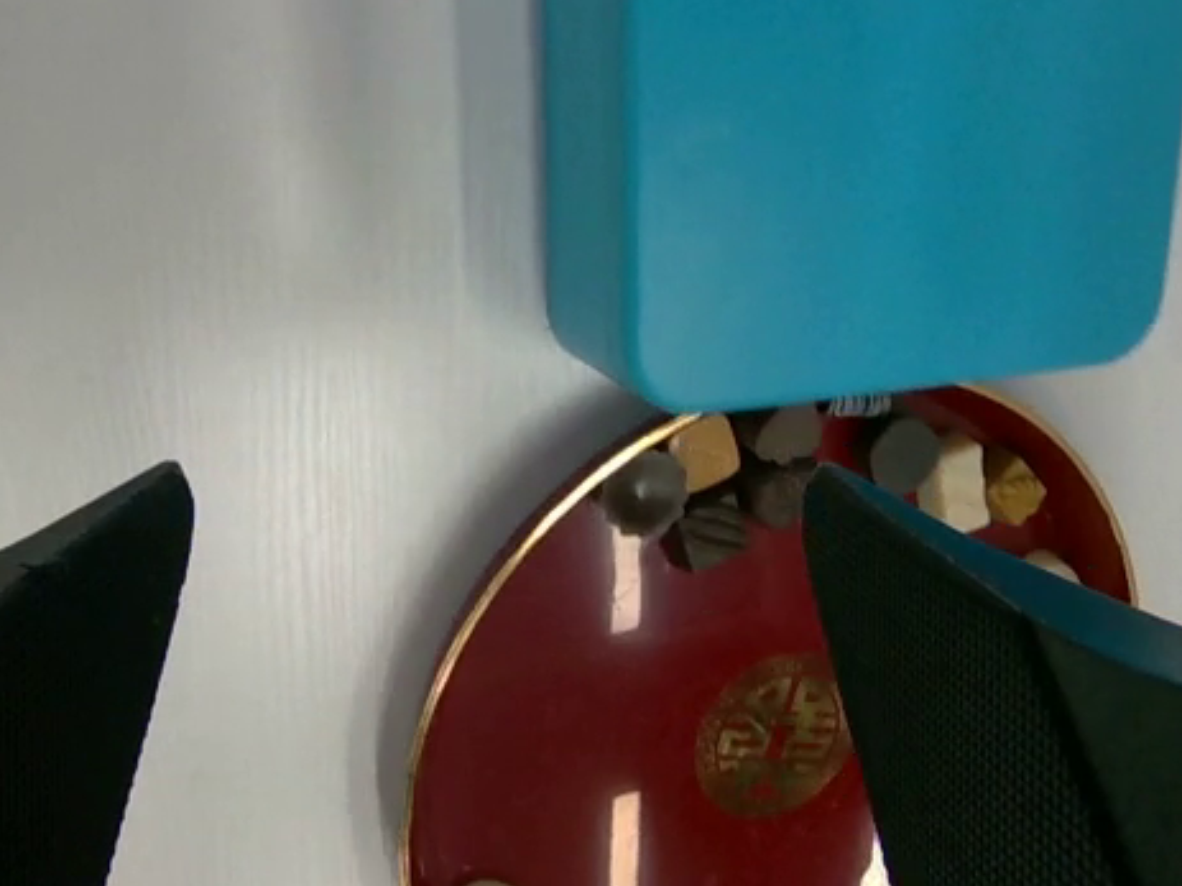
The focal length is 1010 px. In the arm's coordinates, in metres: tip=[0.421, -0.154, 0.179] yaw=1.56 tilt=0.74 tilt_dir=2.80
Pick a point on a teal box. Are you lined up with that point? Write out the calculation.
Teal box: at (869, 1)
Going straight down, the gripper lands at: (344, 335)
Gap right in the picture: about 0.127 m
Gap up in the picture: about 0.091 m
Picture right, in the arm's axes = (cos(yaw), sin(yaw)) = (cos(1.56), sin(1.56)) = (0.011, 1.000)
Picture up, in the arm's axes = (-sin(yaw), cos(yaw)) = (-1.000, 0.011)
Move = gap right * picture right + gap up * picture up = 0.127 * (0.011, 1.000) + 0.091 * (-1.000, 0.011) = (-0.090, 0.128) m
Target = tip + move = (0.421, -0.154) + (-0.090, 0.128) = (0.331, -0.026) m
Distance to move = sqrt((-0.090)^2 + 0.128^2) = 0.156 m
Lined up (within 0.02 m)? 0.156 >= 0.02, so no
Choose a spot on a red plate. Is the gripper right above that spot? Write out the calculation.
Red plate: at (631, 746)
Going straight down, the gripper lands at: (344, 335)
Gap right in the picture: about 0.101 m
Gap up in the picture: about -0.156 m
Picture right, in the arm's axes = (cos(yaw), sin(yaw)) = (cos(1.56), sin(1.56)) = (0.011, 1.000)
Picture up, in the arm's axes = (-sin(yaw), cos(yaw)) = (-1.000, 0.011)
Move = gap right * picture right + gap up * picture up = 0.101 * (0.011, 1.000) + (-0.156) * (-1.000, 0.011) = (0.157, 0.099) m
Target = tip + move = (0.421, -0.154) + (0.157, 0.099) = (0.578, -0.055) m
Distance to move = sqrt(0.157^2 + 0.099^2) = 0.186 m
Lined up (within 0.02 m)? 0.186 >= 0.02, so no
